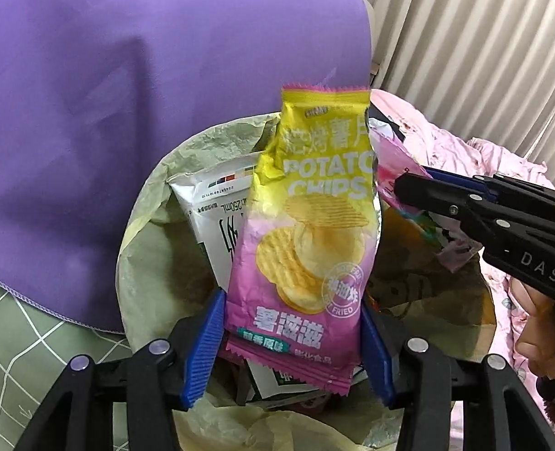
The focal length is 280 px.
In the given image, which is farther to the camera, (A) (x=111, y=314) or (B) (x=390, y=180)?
(A) (x=111, y=314)

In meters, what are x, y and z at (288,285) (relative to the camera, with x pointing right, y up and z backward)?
(0.004, -0.022, -0.100)

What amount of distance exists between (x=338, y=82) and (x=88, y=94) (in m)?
0.582

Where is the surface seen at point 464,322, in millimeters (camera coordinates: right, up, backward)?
(107, -56, -129)

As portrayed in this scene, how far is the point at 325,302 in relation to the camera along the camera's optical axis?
0.313 ft

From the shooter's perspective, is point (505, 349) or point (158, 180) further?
point (505, 349)

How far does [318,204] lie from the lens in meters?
0.106

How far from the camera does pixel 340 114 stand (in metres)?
0.110

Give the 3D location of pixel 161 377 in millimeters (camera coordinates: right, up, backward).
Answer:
(-31, -41, -63)

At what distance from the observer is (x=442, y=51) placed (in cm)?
123.4

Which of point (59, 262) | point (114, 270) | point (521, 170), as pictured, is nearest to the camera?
point (59, 262)

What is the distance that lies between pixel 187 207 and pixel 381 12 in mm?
1825

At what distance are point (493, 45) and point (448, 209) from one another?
6.016 feet

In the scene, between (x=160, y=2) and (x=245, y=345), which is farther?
(x=160, y=2)

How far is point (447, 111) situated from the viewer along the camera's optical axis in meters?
1.478

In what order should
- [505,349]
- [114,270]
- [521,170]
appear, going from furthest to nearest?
[521,170], [505,349], [114,270]

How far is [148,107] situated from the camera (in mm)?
164

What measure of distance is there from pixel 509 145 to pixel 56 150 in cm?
216.0

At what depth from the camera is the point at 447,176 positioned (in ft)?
0.468

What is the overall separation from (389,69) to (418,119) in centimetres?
66.4

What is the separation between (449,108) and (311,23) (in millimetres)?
1605

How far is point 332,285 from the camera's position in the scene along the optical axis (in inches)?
3.77

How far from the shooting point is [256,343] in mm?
101
